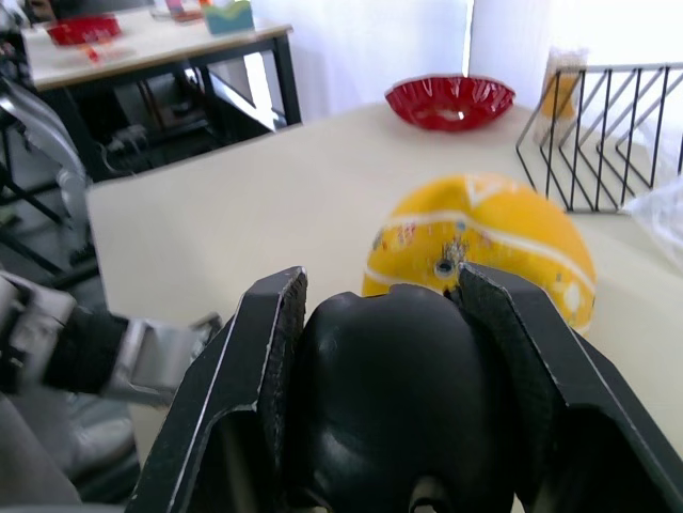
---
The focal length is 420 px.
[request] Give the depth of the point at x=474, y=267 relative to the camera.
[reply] I'd estimate 3.4 in.
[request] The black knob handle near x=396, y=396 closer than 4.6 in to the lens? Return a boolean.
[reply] true
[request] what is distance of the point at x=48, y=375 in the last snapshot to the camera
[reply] Roughly 11.3 in from the viewpoint.
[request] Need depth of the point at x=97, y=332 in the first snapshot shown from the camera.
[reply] Maybe 11.9 in.
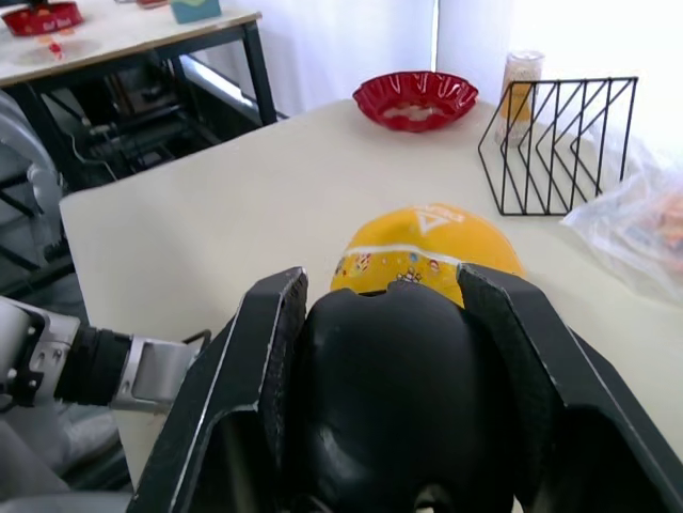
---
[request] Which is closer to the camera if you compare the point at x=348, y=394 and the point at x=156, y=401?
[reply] The point at x=348, y=394 is the nearer one.
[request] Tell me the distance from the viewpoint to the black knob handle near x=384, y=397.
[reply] It's roughly 2.5 in from the lens.
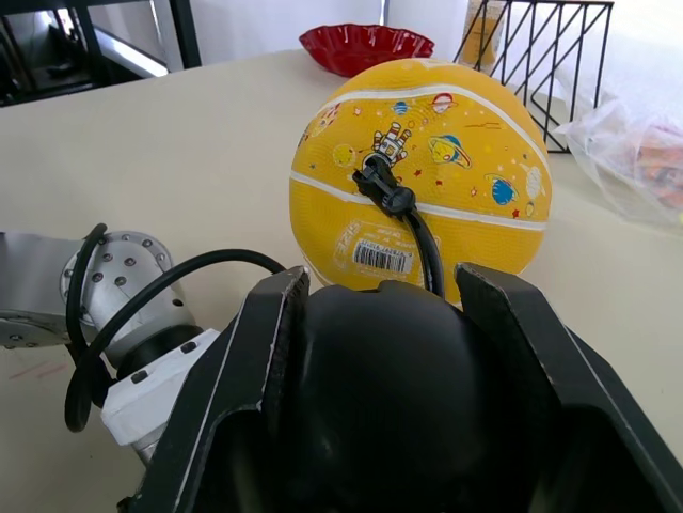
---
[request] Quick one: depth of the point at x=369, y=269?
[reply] 8.5 in.
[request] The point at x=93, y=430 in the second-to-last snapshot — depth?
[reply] Its depth is about 41.9 in.
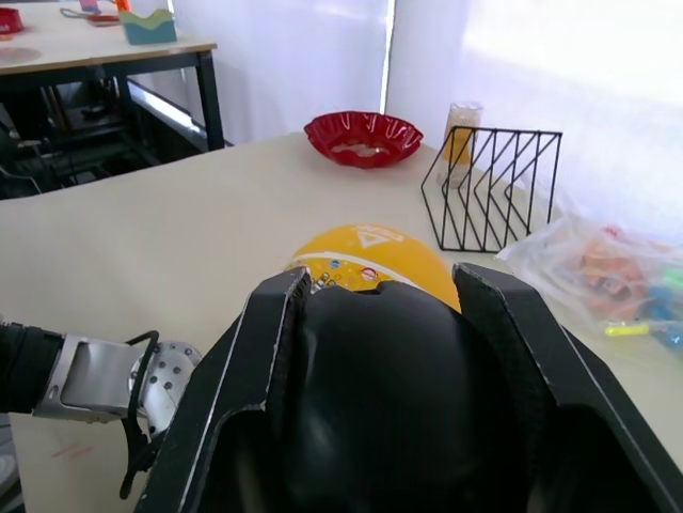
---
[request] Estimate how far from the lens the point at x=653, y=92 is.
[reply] The depth is 24.0 in.
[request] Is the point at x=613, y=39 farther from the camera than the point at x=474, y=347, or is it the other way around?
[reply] That's the point at x=613, y=39.
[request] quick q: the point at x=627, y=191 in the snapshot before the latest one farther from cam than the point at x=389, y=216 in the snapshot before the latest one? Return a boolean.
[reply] true
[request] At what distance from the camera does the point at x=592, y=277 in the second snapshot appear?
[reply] Its depth is about 18.6 in.
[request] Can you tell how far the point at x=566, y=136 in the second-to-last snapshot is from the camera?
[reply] Estimated at 19.3 in.
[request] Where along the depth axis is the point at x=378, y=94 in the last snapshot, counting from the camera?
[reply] Around 42.5 in.
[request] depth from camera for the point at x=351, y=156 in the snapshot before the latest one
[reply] Its depth is about 8.4 in.
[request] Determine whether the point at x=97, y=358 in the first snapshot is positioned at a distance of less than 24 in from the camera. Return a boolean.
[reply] true
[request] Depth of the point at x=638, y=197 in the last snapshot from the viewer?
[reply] 26.0 in from the camera.
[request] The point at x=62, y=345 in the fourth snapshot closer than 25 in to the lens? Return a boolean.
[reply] true
